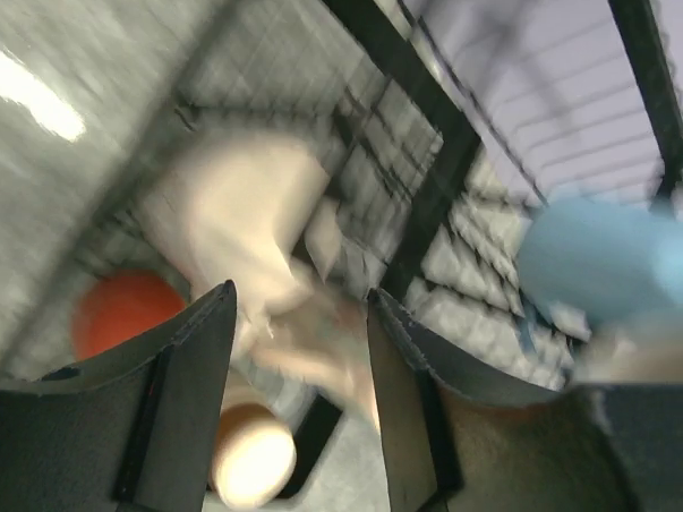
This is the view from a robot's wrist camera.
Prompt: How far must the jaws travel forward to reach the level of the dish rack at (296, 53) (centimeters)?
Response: I'd say 29.1 centimeters.

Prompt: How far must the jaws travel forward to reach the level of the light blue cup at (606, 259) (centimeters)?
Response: I'd say 7.0 centimeters.

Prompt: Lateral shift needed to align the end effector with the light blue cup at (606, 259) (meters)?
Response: Around 0.166 meters right.

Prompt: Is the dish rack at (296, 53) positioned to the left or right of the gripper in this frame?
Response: Easy: left.

